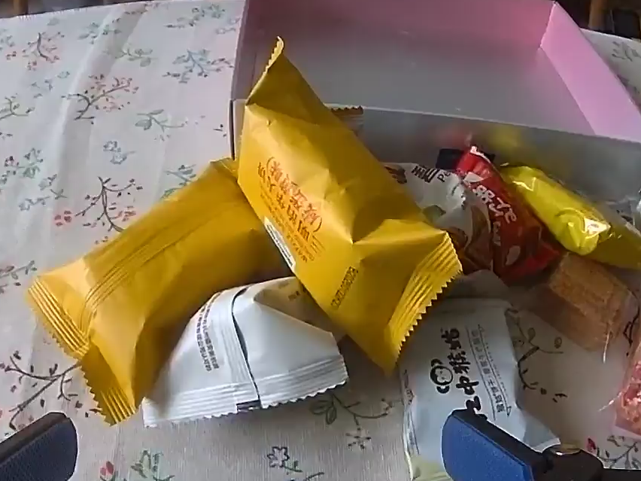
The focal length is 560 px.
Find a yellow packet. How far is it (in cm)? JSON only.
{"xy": [349, 232], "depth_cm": 17.4}
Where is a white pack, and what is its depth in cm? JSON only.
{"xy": [257, 347], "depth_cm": 19.0}
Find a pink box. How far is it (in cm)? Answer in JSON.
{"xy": [441, 62], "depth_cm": 38.2}
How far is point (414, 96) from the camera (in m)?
0.353
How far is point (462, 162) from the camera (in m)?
0.274
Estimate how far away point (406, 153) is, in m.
0.284
